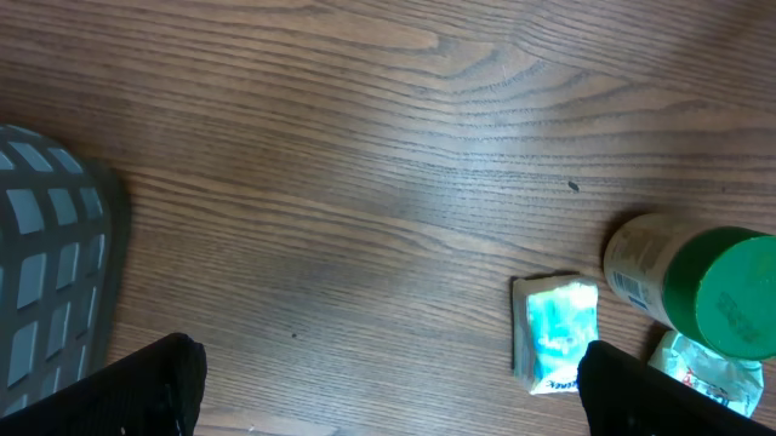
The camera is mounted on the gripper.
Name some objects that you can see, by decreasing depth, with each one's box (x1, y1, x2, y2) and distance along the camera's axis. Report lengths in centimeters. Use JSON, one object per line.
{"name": "clear teal plastic wrapper", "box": [649, 331, 764, 417], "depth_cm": 26.3}
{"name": "white and teal packet", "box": [512, 275, 598, 394], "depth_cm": 24.9}
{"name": "jar with green lid", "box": [604, 214, 776, 360], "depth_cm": 19.2}
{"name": "gray plastic basket", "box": [0, 125, 118, 417], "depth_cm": 17.7}

